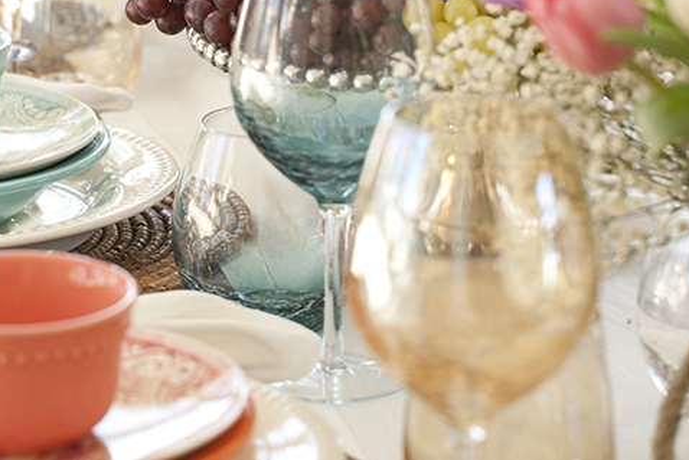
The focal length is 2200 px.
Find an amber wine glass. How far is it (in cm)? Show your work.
Position in the image: (472, 253)
Opposite edges: (472, 97), (472, 457)
Span in the image = 457 − 97 = 360 px
True span ≈ 14.1 cm
Distance from the camera = focal length × true span ÷ span in the image = 2200 × 14.1 ÷ 360 = 86.2 cm
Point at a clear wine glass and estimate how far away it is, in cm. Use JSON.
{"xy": [330, 91], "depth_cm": 101.7}
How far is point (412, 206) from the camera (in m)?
0.858
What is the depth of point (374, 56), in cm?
101.0
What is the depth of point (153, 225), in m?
1.251
